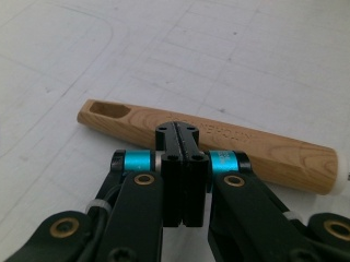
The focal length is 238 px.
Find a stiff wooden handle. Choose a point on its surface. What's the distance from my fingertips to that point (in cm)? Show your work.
Where the fingertips would meet: at (173, 144), depth ≈ 11.2 cm
Stiff wooden handle: at (205, 142), depth ≈ 9.7 cm
Forward = object depth − fingertip depth = 9.7 − 11.2 = -1.5 cm
Right of the fingertips ≈ 1.1 cm
Down from the fingertips ≈ -0.2 cm
Straight-line distance = √(forward² + right² + down²) = √((-1.5)² + 1.1² + (-0.2)²) = 1.9 cm
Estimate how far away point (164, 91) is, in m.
0.142
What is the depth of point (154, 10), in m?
0.191
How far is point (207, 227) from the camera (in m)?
0.098
